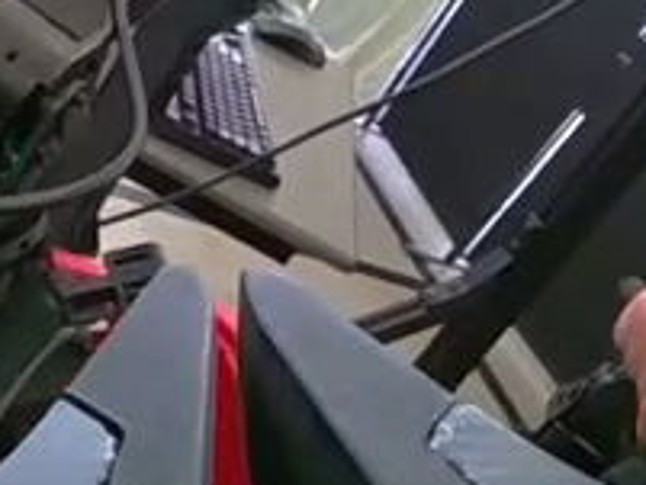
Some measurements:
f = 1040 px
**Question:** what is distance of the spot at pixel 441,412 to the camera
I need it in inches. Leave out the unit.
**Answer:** 3.0

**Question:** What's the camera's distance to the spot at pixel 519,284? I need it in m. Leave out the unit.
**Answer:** 0.860

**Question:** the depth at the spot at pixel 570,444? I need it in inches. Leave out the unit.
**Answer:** 43.2

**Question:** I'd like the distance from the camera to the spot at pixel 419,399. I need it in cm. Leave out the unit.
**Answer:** 7.8

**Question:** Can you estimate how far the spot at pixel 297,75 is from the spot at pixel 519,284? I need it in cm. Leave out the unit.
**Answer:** 79.5

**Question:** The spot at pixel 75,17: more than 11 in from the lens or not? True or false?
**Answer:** true

